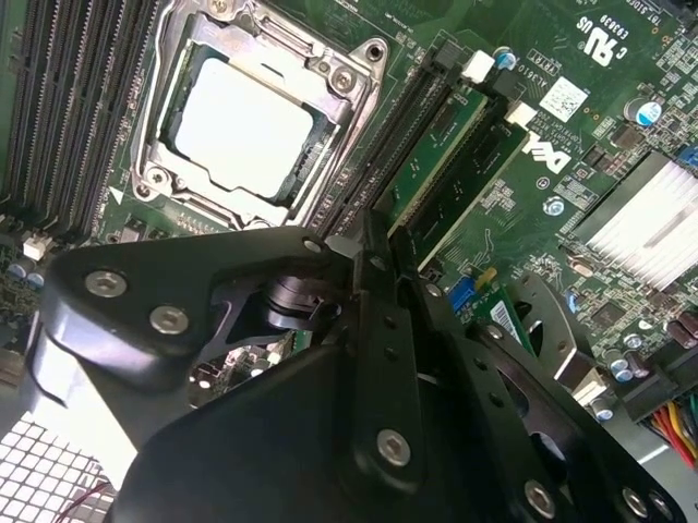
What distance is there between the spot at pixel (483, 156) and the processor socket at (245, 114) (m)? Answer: Best guess: 0.086 m.
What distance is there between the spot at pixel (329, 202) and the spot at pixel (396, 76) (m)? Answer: Best guess: 0.054 m.
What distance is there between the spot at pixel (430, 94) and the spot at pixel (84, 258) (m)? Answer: Best guess: 0.124 m.
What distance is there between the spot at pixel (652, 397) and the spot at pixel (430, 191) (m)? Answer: Best guess: 0.148 m.
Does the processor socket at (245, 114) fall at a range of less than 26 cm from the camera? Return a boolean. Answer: True
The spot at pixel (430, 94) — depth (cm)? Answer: Depth: 15.5 cm.
